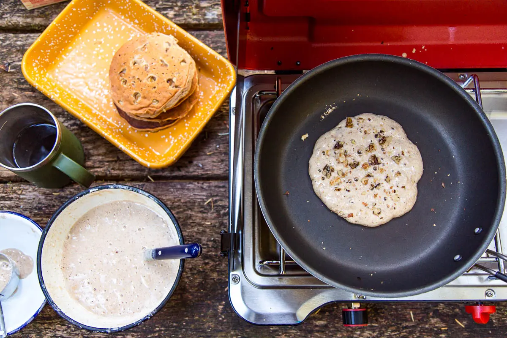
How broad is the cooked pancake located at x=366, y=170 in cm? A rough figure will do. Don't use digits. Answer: fourteen centimetres
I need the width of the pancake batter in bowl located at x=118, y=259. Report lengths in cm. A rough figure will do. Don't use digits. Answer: fifteen centimetres
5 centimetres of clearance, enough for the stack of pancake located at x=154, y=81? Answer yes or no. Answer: no
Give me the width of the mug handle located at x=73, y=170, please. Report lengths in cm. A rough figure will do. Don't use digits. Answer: two centimetres
